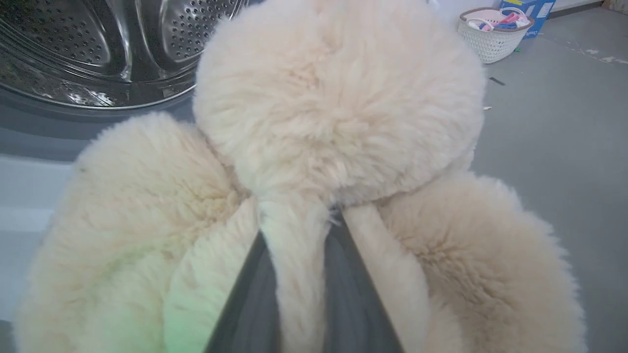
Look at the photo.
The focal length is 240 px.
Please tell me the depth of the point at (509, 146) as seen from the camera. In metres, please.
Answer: The point at (509, 146) sits 0.709 metres from the camera.
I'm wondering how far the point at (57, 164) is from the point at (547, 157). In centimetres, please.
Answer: The actual distance between the point at (547, 157) and the point at (57, 164) is close to 104.1 centimetres.
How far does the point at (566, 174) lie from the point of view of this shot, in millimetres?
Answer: From the lens, the point at (566, 174) is about 620 millimetres away.
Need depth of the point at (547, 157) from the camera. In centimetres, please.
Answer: The point at (547, 157) lies at roughly 67.0 centimetres from the camera.
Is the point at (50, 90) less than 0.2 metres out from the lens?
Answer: no
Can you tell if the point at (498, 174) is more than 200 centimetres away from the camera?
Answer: no
